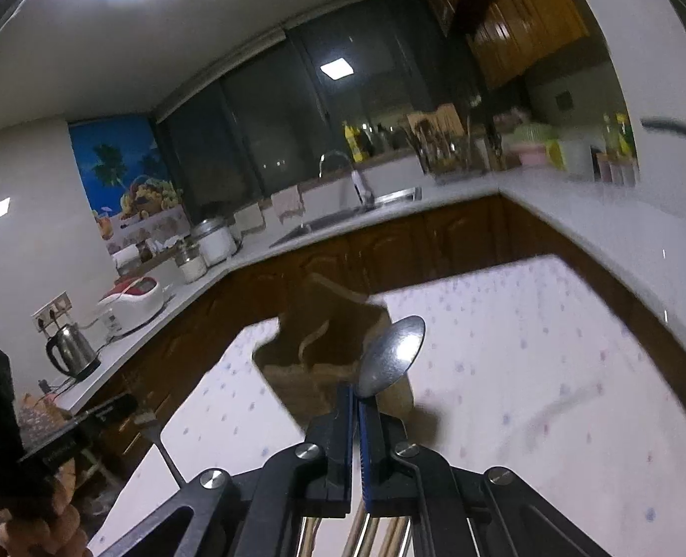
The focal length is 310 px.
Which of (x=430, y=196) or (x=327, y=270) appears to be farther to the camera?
(x=327, y=270)

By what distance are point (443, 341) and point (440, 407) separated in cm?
13.1

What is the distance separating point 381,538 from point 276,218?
199.1 centimetres

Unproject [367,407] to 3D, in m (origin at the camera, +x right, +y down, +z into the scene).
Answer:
(0.008, 0.044, 0.098)

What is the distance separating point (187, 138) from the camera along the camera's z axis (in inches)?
82.90

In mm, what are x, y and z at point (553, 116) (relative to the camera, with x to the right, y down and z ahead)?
(1132, -932, 1214)

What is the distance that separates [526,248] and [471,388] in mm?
843

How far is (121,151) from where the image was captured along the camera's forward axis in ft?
5.568

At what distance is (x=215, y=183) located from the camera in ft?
7.245

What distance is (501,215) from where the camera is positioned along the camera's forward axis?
1.168 m

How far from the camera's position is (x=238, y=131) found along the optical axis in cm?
201.3

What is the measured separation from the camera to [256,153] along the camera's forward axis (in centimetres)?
205.2

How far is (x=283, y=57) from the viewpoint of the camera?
172.6cm

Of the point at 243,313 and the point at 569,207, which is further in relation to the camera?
the point at 243,313

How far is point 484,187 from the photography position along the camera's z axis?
3.831ft

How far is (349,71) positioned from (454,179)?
1.017 meters

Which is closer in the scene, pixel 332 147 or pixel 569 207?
pixel 569 207
